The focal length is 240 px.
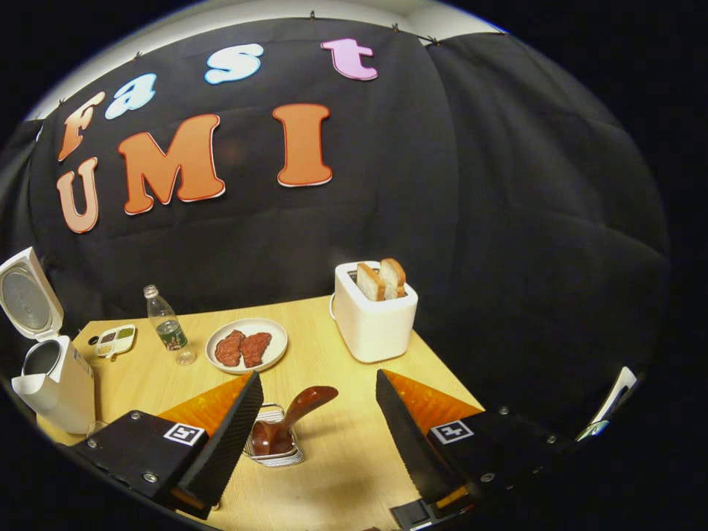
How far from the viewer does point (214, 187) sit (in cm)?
57.0

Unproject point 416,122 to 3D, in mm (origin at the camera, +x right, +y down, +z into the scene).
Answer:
(251, -581, 687)

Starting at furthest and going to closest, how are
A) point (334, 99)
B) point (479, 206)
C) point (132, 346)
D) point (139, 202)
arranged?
point (479, 206) > point (334, 99) > point (139, 202) > point (132, 346)

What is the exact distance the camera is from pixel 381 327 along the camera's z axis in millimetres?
422

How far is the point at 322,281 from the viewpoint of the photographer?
819mm

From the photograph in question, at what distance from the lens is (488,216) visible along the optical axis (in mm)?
704

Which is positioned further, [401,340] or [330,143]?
[330,143]

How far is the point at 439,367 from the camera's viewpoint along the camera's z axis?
1.428 ft

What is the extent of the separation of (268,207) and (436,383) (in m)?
0.684

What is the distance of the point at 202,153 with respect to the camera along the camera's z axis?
1.659 ft

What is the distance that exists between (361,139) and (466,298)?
0.725 metres

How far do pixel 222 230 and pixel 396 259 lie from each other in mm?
615

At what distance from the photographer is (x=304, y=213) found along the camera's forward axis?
2.322 ft

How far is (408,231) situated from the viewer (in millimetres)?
844

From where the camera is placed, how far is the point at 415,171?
760 millimetres

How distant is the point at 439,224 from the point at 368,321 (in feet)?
2.036

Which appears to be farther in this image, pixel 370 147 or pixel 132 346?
pixel 370 147

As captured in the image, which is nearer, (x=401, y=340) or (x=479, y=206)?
(x=401, y=340)

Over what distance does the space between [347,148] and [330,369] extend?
70.1cm

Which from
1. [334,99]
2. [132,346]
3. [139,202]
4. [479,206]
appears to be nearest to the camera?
[132,346]

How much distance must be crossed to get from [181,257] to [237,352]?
0.425m

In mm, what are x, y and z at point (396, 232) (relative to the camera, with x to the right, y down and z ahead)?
(154, -133, 832)

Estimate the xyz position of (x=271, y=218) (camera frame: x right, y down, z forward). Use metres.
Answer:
(-0.248, -0.165, 0.678)
